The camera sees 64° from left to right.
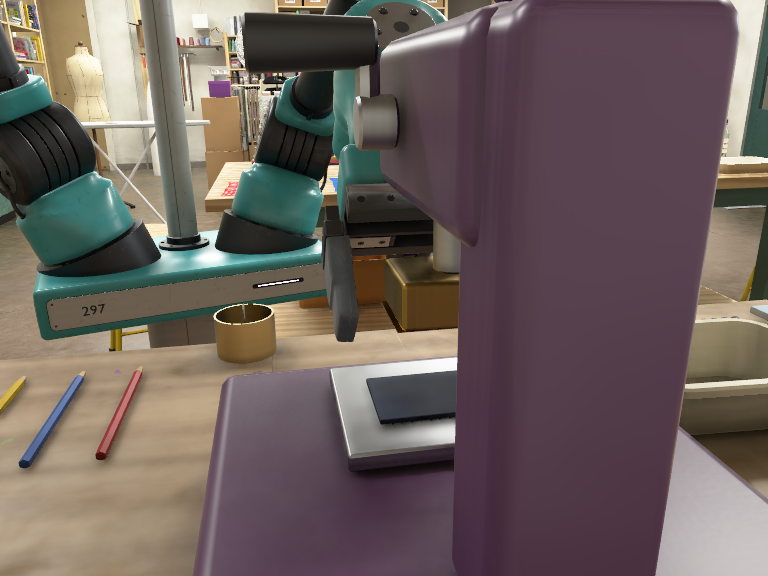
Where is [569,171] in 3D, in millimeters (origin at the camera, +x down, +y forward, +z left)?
(-28, 148, -45)

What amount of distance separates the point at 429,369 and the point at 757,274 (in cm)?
249.5

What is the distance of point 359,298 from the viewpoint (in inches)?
101.66

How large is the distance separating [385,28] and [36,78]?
0.73 metres

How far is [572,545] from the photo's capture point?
18.4 centimetres

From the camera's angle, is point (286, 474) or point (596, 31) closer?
point (596, 31)

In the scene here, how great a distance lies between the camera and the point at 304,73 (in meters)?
0.95

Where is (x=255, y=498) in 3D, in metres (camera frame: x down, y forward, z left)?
(0.097, 0.281, 0.059)

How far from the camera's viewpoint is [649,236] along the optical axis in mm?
157

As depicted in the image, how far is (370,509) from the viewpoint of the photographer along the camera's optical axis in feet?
0.89

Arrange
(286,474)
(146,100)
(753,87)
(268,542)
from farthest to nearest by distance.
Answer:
1. (146,100)
2. (753,87)
3. (286,474)
4. (268,542)

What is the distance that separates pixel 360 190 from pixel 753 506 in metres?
0.25

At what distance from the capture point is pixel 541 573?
0.609 feet

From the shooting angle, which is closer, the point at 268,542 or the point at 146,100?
the point at 268,542

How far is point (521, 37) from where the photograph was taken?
0.14 metres

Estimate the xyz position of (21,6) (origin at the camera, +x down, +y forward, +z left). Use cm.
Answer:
(-294.6, 640.4, 379.4)

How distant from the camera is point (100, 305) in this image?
924mm

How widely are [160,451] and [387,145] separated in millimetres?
310

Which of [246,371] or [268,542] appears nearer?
[268,542]

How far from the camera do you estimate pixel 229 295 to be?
100.6cm

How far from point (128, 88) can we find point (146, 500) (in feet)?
30.70

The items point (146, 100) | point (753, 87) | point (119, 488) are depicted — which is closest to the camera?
point (119, 488)

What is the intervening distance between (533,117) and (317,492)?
8.11 inches
